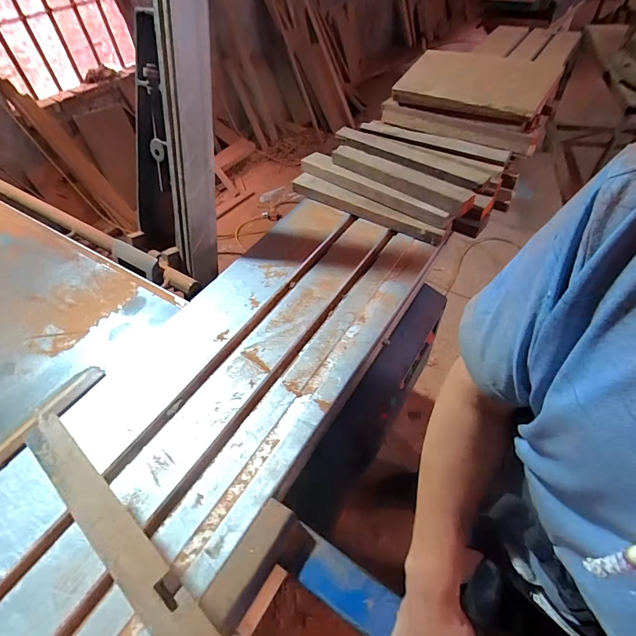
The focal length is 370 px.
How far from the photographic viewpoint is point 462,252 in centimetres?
190.8

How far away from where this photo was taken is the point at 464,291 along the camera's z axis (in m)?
1.860

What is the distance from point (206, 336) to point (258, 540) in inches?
14.18

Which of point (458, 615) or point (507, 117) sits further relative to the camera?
point (507, 117)

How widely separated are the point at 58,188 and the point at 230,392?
2.178 metres

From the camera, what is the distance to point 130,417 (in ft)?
1.975

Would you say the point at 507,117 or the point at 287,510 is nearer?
the point at 287,510

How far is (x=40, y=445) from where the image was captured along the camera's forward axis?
44.0 centimetres

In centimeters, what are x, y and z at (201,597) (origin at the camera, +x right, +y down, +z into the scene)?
(-14.1, 33.9, 44.7)

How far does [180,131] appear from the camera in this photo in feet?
2.270

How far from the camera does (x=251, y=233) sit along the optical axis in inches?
88.18

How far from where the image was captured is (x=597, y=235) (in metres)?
0.228

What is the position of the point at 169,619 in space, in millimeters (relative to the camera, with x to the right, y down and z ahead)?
(-136, 276, 337)

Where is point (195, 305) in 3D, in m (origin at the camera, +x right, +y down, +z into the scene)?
(-0.250, -0.026, 0.749)

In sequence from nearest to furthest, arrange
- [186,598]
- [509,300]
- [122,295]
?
[509,300], [186,598], [122,295]

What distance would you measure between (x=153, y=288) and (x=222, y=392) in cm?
31.7

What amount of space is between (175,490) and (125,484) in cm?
8.0

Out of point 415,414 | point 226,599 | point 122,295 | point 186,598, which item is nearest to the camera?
point 186,598

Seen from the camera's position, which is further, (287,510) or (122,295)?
(122,295)

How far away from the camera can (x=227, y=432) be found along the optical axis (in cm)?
58.0

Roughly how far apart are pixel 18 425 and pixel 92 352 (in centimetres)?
15.8

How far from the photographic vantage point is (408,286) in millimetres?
749

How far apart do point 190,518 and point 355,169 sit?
0.791 m
